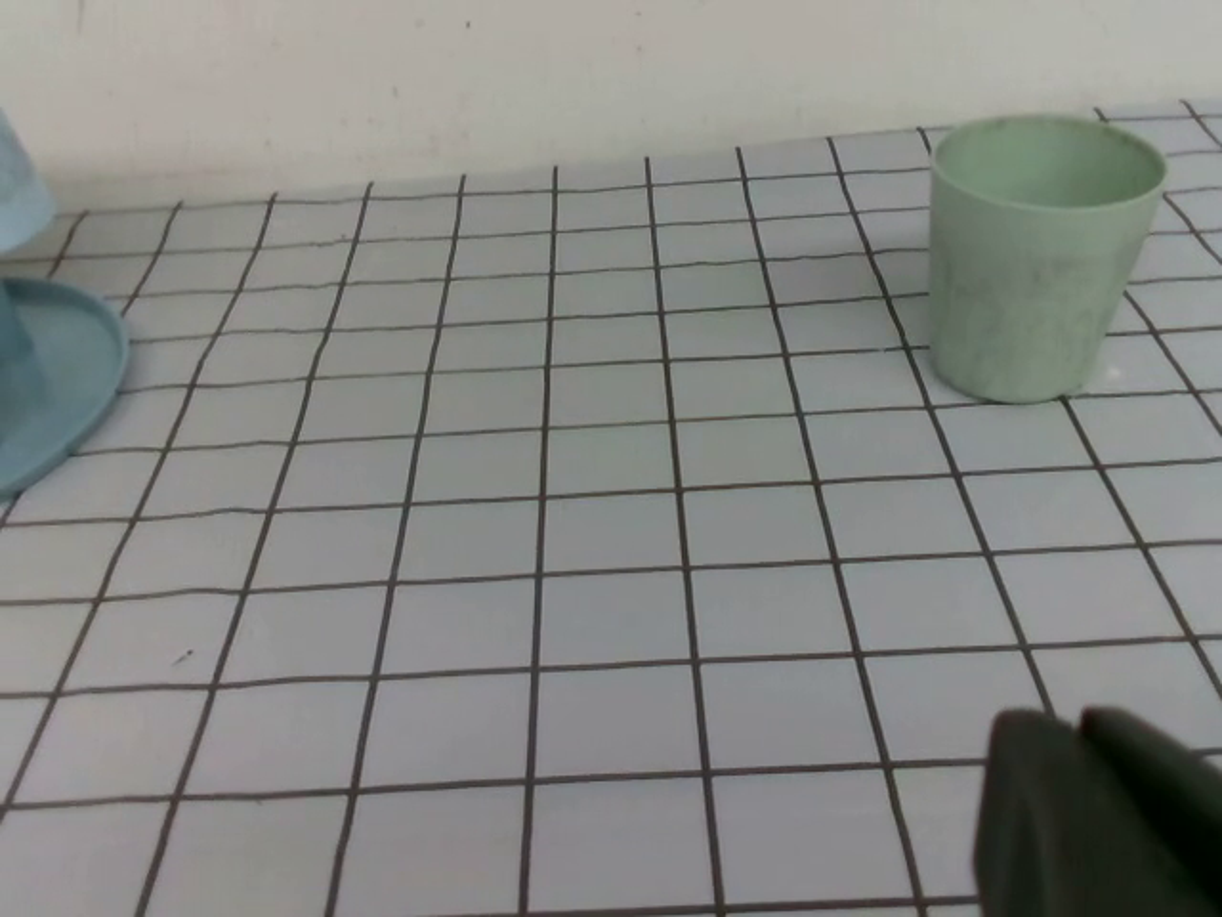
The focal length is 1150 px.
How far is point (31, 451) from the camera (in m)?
0.406
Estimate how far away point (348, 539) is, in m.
0.371
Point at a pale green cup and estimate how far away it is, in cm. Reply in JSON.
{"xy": [1043, 258], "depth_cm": 36.6}
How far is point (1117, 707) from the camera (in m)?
0.310
